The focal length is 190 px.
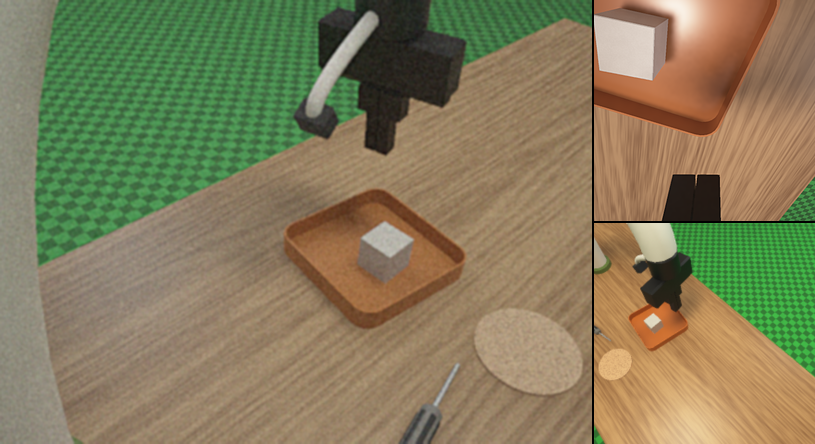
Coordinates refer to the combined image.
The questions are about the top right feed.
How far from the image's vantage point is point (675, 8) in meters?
0.152

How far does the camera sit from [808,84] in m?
0.184

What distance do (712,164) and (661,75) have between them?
0.140 metres

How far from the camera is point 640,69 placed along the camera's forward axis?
0.142 m

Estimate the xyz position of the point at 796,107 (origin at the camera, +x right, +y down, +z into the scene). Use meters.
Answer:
(0.099, -0.004, 0.200)

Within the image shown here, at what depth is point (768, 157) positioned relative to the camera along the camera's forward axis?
0.245m

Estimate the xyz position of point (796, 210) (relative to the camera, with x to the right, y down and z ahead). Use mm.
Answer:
(724, 787, 1521)

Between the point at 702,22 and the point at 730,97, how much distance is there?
0.230ft

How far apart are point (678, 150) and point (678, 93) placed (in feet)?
0.282

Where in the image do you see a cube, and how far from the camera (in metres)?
(630, 43), 0.131 metres

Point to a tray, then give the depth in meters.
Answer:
(698,36), 0.163 meters

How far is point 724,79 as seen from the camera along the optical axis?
184 mm

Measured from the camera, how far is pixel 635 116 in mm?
190

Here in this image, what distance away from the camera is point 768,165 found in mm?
254

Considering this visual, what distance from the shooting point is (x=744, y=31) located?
158 millimetres

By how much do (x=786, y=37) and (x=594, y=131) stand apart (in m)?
0.236
